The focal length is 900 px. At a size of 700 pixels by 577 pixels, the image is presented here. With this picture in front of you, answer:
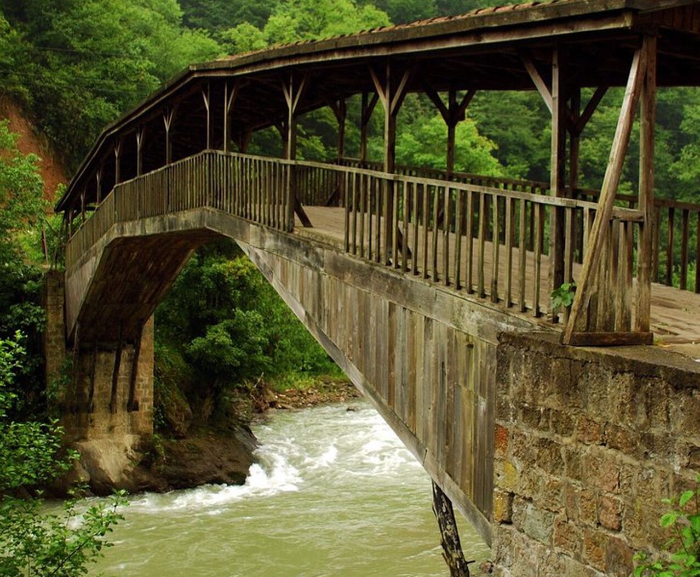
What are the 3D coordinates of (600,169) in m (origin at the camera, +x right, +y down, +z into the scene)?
(11.81, -5.61, 42.58)

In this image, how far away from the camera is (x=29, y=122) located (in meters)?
35.7

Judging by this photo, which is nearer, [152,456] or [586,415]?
[586,415]

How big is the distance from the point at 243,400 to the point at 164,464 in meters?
6.40

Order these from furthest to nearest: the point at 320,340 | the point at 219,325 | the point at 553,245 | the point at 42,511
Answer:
the point at 219,325
the point at 42,511
the point at 320,340
the point at 553,245

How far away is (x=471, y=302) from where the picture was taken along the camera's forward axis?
22.2 feet

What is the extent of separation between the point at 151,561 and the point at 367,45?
10.5 metres

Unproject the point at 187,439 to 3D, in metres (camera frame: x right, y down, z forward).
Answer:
(-3.76, 3.51, 20.96)

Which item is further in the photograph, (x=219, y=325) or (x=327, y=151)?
(x=327, y=151)

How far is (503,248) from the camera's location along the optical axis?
11093mm

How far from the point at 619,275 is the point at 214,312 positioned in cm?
1783

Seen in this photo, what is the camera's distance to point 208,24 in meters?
52.9

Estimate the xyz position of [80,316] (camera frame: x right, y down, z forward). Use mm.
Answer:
(-5960, 621, 20111)

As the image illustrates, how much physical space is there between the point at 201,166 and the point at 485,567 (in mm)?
7862

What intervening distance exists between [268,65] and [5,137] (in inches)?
496

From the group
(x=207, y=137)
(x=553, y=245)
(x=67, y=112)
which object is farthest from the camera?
(x=67, y=112)

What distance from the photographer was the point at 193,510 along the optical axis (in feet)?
59.0

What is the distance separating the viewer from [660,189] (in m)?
42.6

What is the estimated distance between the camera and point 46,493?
18.5 metres

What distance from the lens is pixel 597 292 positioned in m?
5.32

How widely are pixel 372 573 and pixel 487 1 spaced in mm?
46390

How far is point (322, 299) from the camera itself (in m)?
9.81

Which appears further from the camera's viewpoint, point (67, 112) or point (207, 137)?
point (67, 112)
